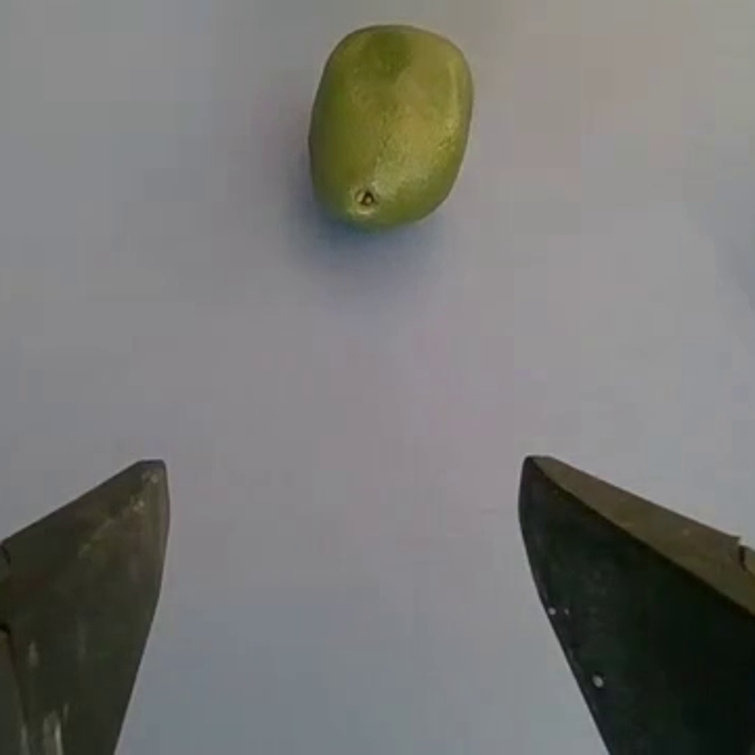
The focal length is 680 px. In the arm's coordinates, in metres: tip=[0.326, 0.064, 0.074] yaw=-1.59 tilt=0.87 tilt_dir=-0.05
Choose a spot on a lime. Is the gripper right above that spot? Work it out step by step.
Lime: at (389, 122)
Where the gripper would land: (311, 600)
Offset right in the picture ≈ 0.023 m
Offset up in the picture ≈ 0.124 m
Picture right, in the arm's axes = (cos(yaw), sin(yaw)) = (cos(-1.59), sin(-1.59)) = (-0.019, -1.000)
Picture up, in the arm's axes = (-sin(yaw), cos(yaw)) = (1.000, -0.019)
Move = offset right * picture right + offset up * picture up = 0.023 * (-0.019, -1.000) + 0.124 * (1.000, -0.019) = (0.124, -0.025) m
Target = tip + move = (0.326, 0.064) + (0.124, -0.025) = (0.450, 0.039) m
Distance to move = sqrt(0.124^2 + (-0.025)^2) = 0.126 m
Lined up (within 0.02 m)? 0.126 >= 0.02, so no
